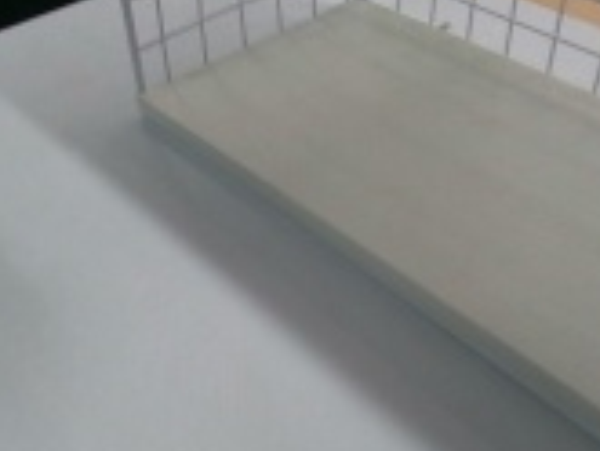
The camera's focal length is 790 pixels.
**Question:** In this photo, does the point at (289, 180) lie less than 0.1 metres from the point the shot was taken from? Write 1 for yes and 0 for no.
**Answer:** 0

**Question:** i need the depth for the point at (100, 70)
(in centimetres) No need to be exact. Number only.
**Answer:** 44

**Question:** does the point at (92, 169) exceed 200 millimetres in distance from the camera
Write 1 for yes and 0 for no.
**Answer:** 1

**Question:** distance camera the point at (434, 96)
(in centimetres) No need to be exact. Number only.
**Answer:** 38

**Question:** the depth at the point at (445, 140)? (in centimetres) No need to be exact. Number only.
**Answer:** 35

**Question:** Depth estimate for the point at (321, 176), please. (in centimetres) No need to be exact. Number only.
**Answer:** 34

